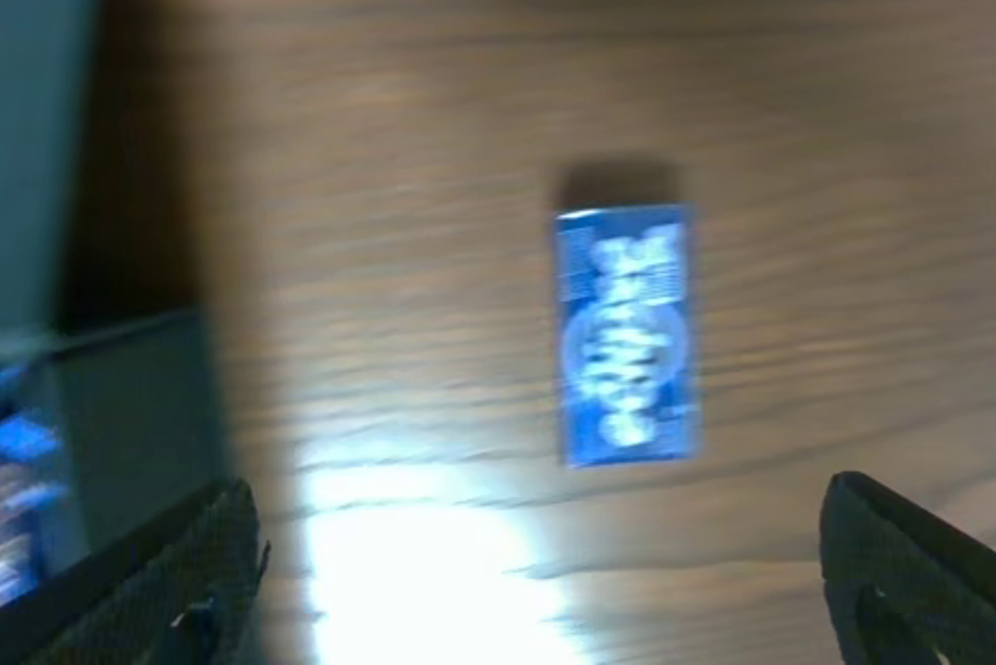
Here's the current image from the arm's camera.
What's your best estimate of how long the blue packet at (x=622, y=336) is? Reply in plain English.
=> Roughly 3.0 inches at its longest.
Is the blue packet at (x=622, y=336) small enough across to fit a 0.89 inches opening? (Y/N)
=> N
